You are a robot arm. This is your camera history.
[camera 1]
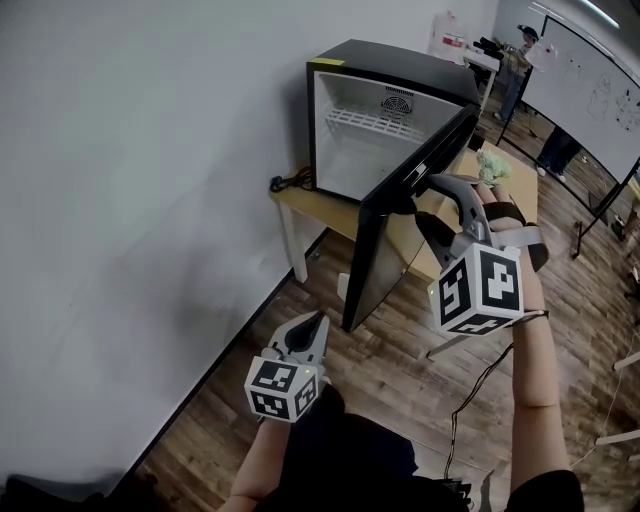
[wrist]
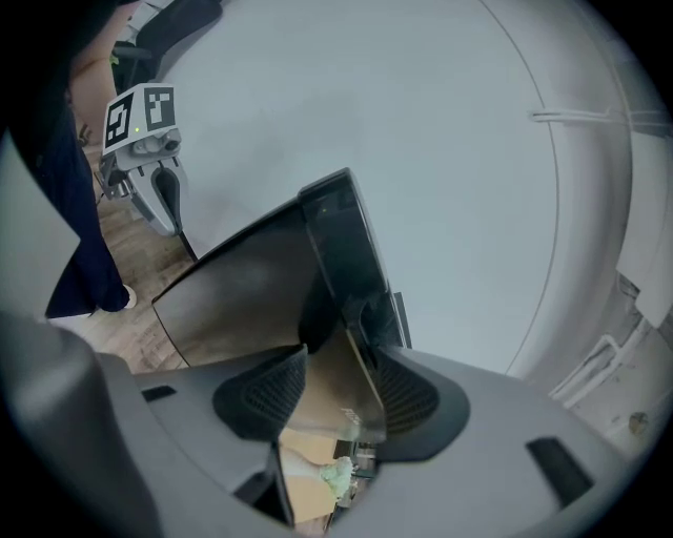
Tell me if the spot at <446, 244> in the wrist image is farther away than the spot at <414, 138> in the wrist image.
Yes.

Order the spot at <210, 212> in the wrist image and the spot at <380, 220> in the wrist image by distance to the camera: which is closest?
The spot at <380, 220> in the wrist image.

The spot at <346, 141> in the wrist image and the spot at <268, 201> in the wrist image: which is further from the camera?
The spot at <268, 201> in the wrist image.

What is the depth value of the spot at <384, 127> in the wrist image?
0.434 meters.

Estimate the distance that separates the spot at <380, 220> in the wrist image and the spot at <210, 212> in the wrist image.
0.891 meters.

